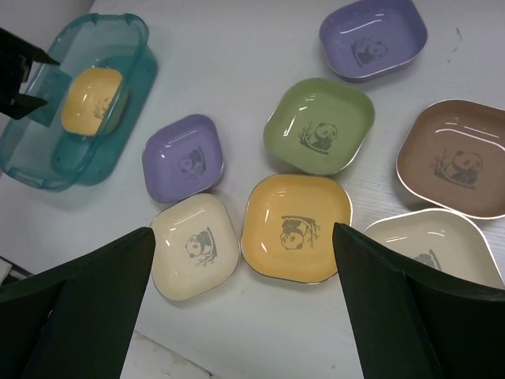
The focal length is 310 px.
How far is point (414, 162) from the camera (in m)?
0.415
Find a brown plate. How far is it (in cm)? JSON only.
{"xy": [451, 155], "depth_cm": 40.6}
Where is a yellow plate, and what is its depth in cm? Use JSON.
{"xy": [293, 212], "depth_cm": 45.1}
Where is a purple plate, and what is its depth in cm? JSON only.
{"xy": [371, 37], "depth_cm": 49.9}
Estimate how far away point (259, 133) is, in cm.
51.4
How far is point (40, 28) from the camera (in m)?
0.756
